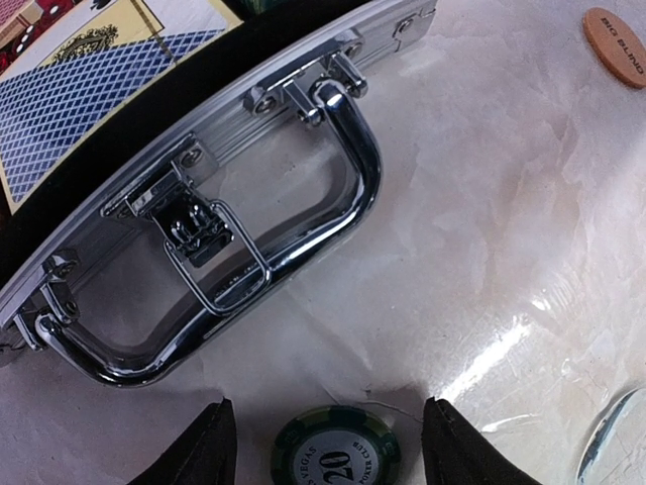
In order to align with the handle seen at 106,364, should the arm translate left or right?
left
